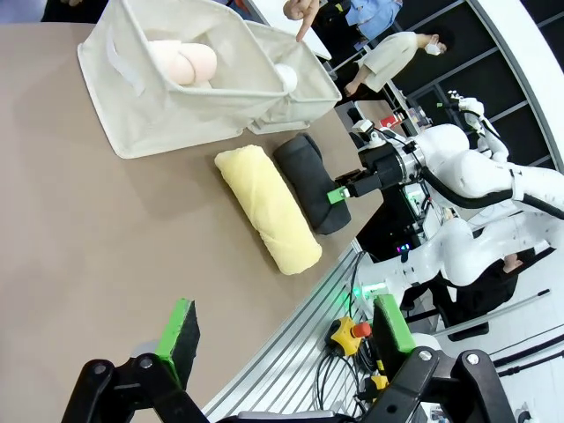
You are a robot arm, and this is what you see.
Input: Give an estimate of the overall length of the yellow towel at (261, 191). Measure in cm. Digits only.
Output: 21.1
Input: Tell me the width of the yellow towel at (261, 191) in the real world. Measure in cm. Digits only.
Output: 7.8
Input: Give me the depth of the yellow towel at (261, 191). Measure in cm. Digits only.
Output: 48.2
